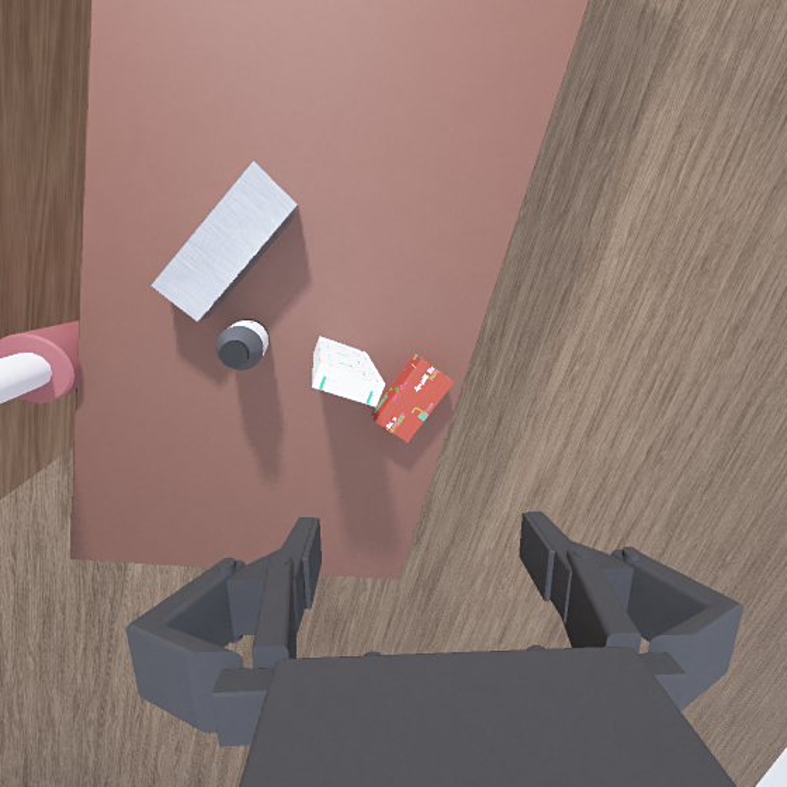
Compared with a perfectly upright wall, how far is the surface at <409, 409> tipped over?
90°.
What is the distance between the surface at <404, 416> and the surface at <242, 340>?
0.25 meters.
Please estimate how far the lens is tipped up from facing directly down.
22°.
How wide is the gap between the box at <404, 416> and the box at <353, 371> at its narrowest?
0.06 meters.
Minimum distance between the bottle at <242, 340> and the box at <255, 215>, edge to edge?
0.03 meters.
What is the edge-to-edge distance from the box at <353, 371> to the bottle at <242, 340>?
0.06 meters.
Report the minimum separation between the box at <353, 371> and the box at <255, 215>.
0.12 meters.
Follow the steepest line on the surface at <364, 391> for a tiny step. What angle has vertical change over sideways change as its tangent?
0°.
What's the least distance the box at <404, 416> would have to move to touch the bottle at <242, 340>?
0.18 meters.
